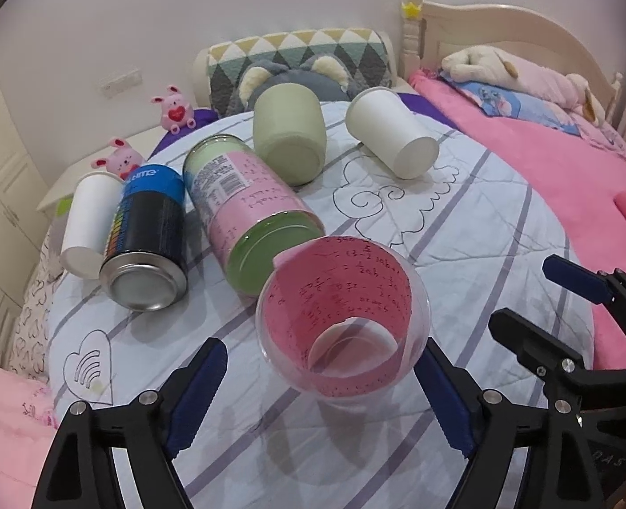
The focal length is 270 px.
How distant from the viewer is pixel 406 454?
108 millimetres

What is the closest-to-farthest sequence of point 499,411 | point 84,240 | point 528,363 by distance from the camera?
point 499,411 → point 528,363 → point 84,240

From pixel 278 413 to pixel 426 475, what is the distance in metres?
0.089

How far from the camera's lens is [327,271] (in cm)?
12.9

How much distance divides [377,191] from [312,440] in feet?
0.665

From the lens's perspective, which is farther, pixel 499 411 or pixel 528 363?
pixel 528 363

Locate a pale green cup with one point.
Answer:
[288,134]

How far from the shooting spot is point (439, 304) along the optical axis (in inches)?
6.40

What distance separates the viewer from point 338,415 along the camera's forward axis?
0.416 feet

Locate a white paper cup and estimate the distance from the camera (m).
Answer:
(89, 228), 0.177 m

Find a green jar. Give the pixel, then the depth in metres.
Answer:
(252,210), 0.141 metres

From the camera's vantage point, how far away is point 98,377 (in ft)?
0.458

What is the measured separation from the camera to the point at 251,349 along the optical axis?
0.155 meters

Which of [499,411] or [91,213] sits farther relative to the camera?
[91,213]

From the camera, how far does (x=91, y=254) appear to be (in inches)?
6.88

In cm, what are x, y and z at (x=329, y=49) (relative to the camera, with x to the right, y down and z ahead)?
(5.5, -73.3, 77.5)

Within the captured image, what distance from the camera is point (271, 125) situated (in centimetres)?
22.4

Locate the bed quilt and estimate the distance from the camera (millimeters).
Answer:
(479, 250), 187 millimeters

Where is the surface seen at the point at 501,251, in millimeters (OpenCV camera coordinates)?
(152, -4, 184)

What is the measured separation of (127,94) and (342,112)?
4.064 ft

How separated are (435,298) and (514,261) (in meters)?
0.085
